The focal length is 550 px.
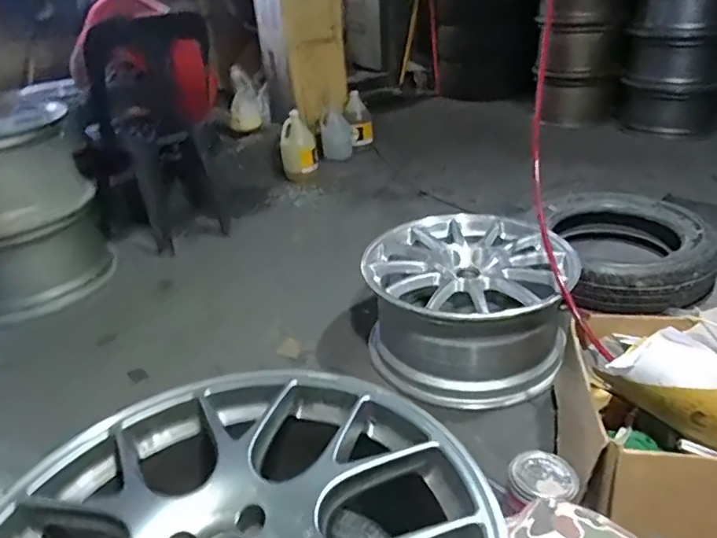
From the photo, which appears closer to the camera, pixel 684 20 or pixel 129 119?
pixel 129 119

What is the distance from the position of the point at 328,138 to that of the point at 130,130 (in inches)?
40.88

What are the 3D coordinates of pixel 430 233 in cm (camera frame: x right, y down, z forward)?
(19.0, -9.4, 143.4)

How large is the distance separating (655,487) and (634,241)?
1107mm

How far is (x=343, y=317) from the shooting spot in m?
1.494

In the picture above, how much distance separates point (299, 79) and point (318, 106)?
0.157m

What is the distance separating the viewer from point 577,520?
18.30 inches

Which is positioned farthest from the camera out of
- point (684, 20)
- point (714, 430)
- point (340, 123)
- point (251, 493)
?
point (340, 123)

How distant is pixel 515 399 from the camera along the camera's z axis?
1.189 metres

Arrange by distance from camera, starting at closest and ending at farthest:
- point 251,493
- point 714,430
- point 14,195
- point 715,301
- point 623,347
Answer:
point 251,493
point 714,430
point 623,347
point 715,301
point 14,195

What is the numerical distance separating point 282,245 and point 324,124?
104.0 centimetres

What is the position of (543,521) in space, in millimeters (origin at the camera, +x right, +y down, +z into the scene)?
(162, 221, 471)

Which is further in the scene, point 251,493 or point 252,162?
point 252,162

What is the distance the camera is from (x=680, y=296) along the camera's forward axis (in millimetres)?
1342

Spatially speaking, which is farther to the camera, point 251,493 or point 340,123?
point 340,123

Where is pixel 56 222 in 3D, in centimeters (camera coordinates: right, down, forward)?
(-102.3, -15.6, 191.1)

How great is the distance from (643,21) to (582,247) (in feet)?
4.437

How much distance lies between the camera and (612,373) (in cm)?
81.6

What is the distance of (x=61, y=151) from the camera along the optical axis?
190.0 centimetres

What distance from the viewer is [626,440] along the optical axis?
89.3 centimetres

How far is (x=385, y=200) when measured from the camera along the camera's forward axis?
242.4cm

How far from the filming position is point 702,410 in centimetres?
76.5

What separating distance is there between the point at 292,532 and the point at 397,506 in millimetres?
618
